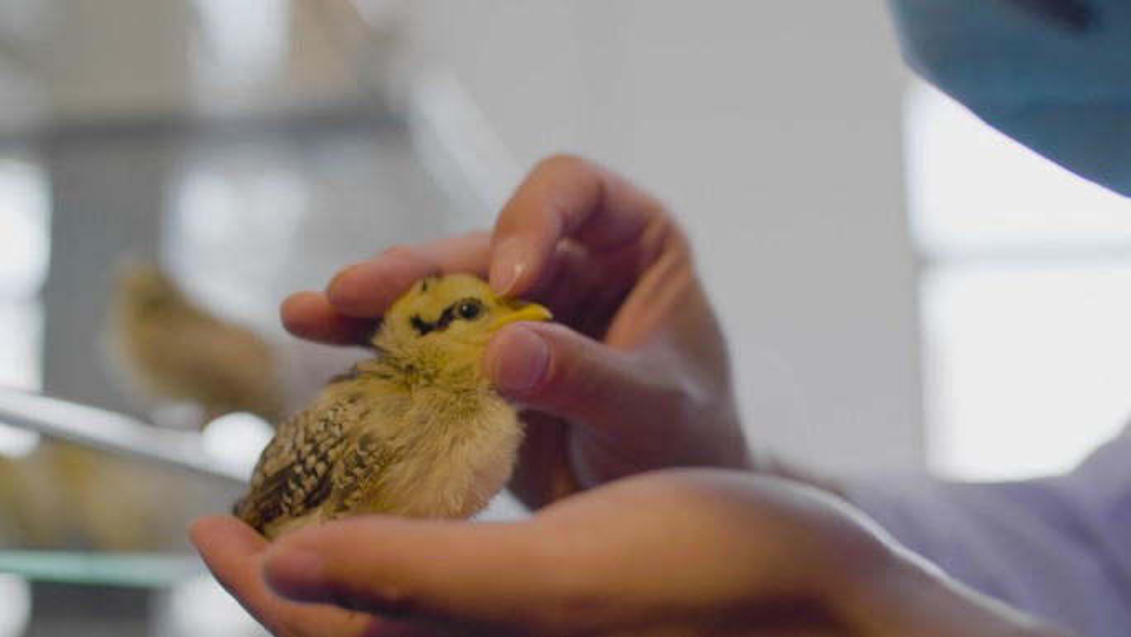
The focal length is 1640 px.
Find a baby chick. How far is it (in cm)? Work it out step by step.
Pixel: (400, 421)
Opposite edges: (268, 536), (536, 305)
Size in pixels = sqrt((536 - 268)^2 + (536 - 305)^2) = 354 px
Physical size: about 7.6 cm
Depth = focal length * physical size / size in pixels = 1640 * 7.6 / 354 = 35.2 cm
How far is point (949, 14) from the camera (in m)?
0.326
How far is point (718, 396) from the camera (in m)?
0.457
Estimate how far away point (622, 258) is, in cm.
46.0
